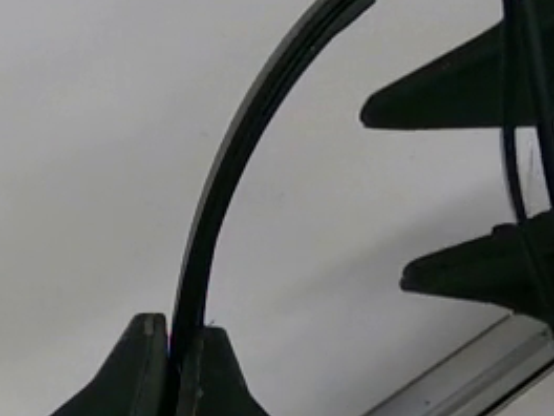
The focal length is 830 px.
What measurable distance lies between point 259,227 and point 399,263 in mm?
93

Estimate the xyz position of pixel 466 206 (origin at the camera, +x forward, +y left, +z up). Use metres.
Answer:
(0.555, -0.124, 0.000)

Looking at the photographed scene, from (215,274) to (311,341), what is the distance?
7.0cm

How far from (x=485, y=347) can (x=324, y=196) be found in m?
0.139

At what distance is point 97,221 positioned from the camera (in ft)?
1.562

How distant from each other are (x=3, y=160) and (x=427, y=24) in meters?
0.310

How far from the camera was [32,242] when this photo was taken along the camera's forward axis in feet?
1.509

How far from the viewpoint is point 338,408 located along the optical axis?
18.98 inches

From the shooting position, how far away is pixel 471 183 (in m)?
0.563

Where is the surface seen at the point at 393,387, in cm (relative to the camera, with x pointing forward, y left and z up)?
(49.7, -6.9, -10.8)

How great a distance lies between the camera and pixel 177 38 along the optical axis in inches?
20.99

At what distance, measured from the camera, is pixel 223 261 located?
0.491 meters

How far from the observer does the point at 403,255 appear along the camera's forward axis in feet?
1.737

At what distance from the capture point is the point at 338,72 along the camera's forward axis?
1.841 feet

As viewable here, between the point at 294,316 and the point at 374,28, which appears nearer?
the point at 294,316

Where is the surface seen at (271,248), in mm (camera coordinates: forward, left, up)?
(503, 4, -25)

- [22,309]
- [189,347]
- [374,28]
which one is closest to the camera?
[189,347]

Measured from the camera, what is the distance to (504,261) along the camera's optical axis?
0.227 meters

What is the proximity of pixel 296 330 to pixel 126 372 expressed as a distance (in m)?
0.383

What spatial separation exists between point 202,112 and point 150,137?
39mm

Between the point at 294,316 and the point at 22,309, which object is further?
the point at 294,316

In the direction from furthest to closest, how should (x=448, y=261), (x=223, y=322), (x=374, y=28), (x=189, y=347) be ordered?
(x=374, y=28)
(x=223, y=322)
(x=448, y=261)
(x=189, y=347)

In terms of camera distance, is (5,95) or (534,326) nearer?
(5,95)
